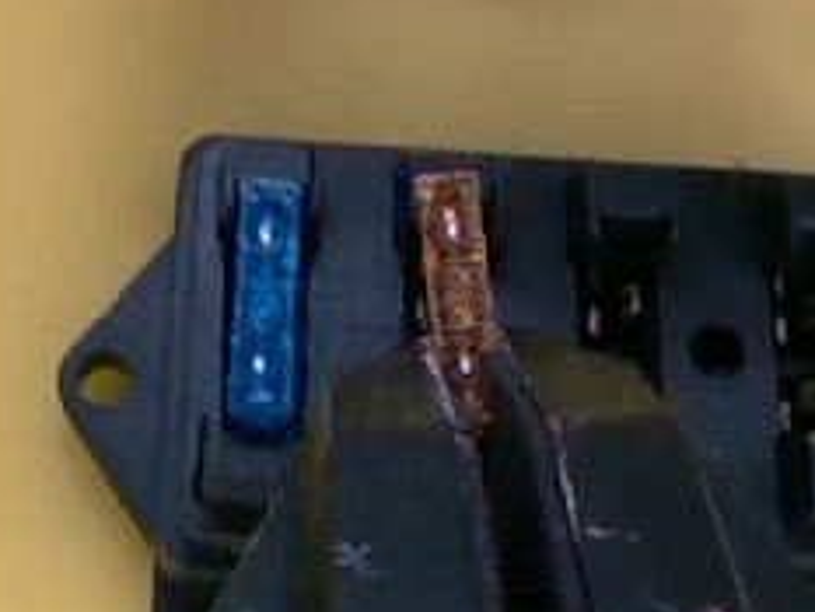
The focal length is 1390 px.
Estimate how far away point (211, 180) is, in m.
0.124
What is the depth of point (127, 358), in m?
0.128
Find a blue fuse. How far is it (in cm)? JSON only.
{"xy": [267, 299], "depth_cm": 11.7}
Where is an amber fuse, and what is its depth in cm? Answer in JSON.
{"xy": [449, 239], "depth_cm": 11.1}
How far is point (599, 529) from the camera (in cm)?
6.9
